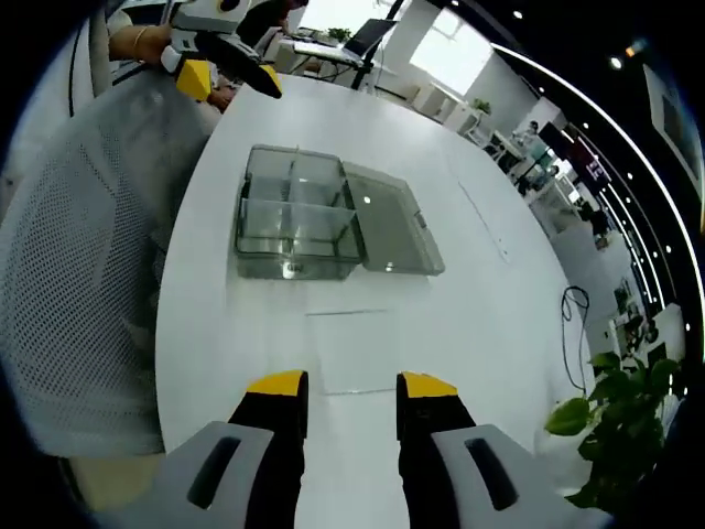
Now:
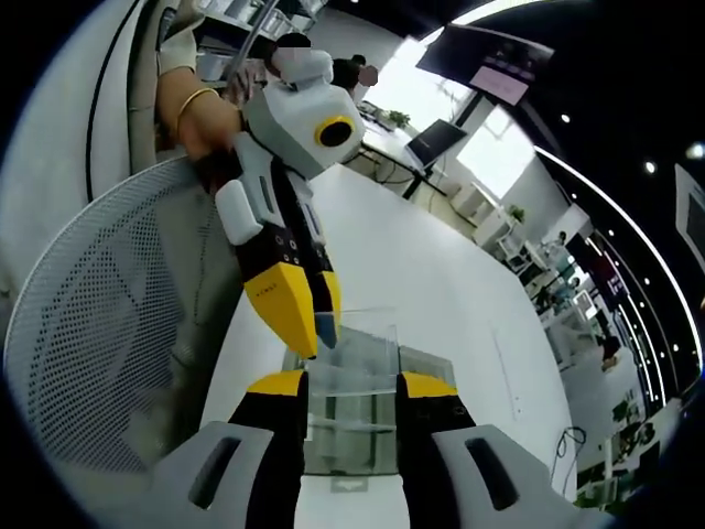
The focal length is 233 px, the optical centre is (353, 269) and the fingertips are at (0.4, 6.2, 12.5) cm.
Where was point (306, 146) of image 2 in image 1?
[214, 16]
